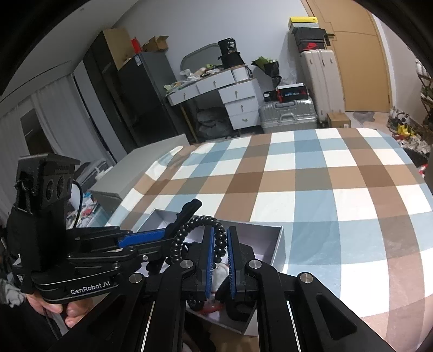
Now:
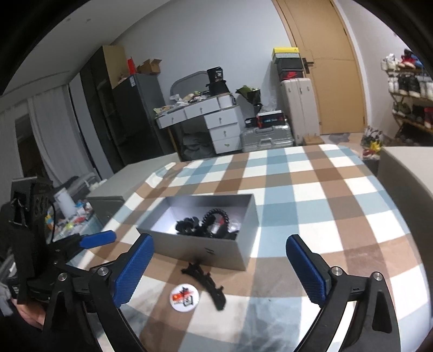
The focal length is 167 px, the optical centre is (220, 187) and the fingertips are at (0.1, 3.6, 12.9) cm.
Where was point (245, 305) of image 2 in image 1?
out of view
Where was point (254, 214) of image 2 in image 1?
[282, 251]
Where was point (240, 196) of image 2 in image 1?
[265, 227]
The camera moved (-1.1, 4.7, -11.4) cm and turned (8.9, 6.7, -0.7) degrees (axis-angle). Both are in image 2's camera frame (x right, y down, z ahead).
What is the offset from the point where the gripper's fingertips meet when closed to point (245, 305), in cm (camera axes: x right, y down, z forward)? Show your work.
Match in image 1: out of view, so can't triangulate
Estimated depth ≈ 16.1 cm
Right of the camera ≈ 2.9 cm
Down from the camera ≈ 13.8 cm
From the fingertips = (right, down, depth) − fingertips = (2.9, 13.8, 16.1) − (0.1, 3.6, 12.9) = (2.8, 10.2, 3.2) cm
Between the fingers? no
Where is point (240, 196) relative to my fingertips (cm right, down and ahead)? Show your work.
Match in image 1: (265, 227)
Lens distortion: small
With the camera's turn undone = (265, 227) rotated by (-8.9, -6.7, 0.7) degrees = (246, 255)
Parallax in y = 255 − 196 = 59 px
Pixels from centre = 255 − 187 = 68 px
Depth = (focal length × move down − pixels from centre × move ahead) / parallax = (167 × 4.7 − 68 × (-11.4)) / 59 = (784.9 − (-775.2)) / 59 = 1560.1 / 59 = 26.4 cm
Right of the camera = (x − centre x) × depth / focal length = (240 − 220) × 26.4 / 167 = 3.2 cm
Down from the camera = (y − centre y) × depth / focal length = (196 − 187) × 26.4 / 167 = 1.4 cm
From the fingertips = (right, down, depth) − fingertips = (3.2, 1.4, 26.4) − (0.1, 3.6, 12.9) = (3.1, -2.2, 13.5) cm
Between the fingers? no
